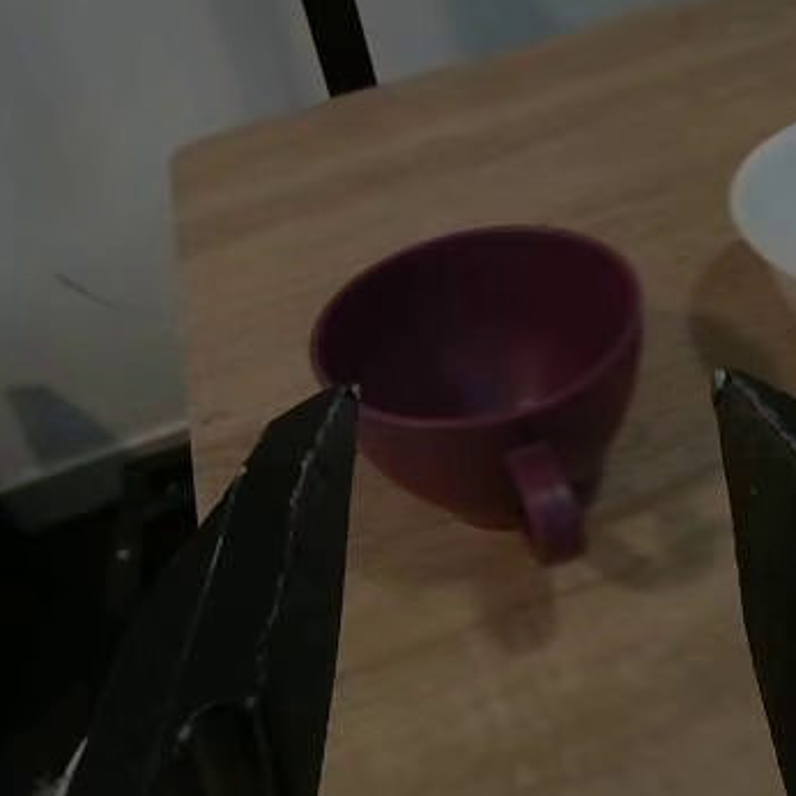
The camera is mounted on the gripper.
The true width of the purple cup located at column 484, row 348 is 96 mm.
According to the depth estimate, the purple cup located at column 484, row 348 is 306 mm from the camera.
